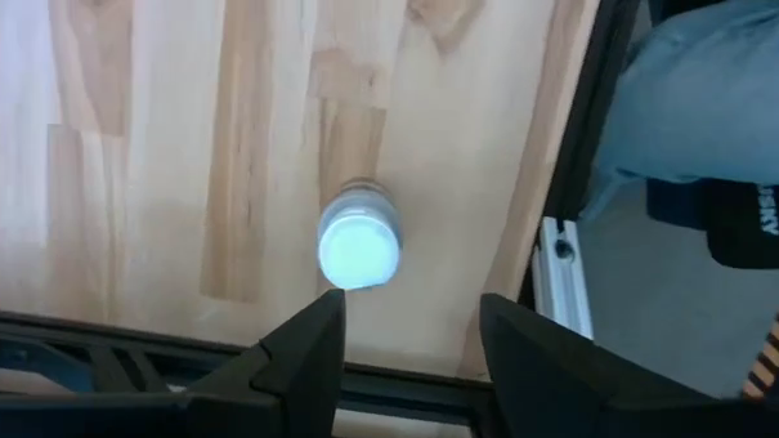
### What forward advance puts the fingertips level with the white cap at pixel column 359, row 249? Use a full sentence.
Moving straight along its axis, the tool tip reaches the level of the white cap at pixel column 359, row 249 after 3.3 cm.

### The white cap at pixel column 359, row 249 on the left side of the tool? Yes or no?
Yes

